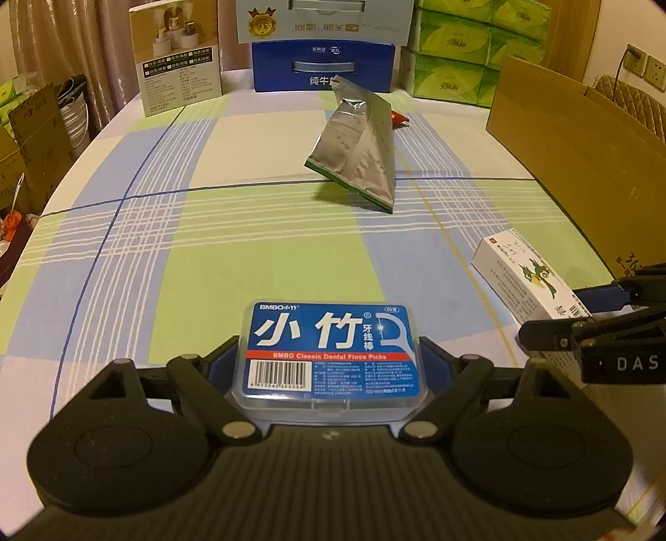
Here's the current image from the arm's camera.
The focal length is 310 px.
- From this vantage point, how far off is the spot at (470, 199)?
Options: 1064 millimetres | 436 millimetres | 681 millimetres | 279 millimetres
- 279 millimetres
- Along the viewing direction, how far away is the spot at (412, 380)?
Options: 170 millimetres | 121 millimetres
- 121 millimetres
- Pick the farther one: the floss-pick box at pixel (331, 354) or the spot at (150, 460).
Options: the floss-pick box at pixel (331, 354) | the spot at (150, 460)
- the floss-pick box at pixel (331, 354)
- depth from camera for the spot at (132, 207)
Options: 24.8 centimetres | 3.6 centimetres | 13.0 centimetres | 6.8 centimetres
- 24.8 centimetres
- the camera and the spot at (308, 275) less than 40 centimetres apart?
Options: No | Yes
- Yes
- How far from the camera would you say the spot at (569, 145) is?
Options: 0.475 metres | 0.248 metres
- 0.248 metres
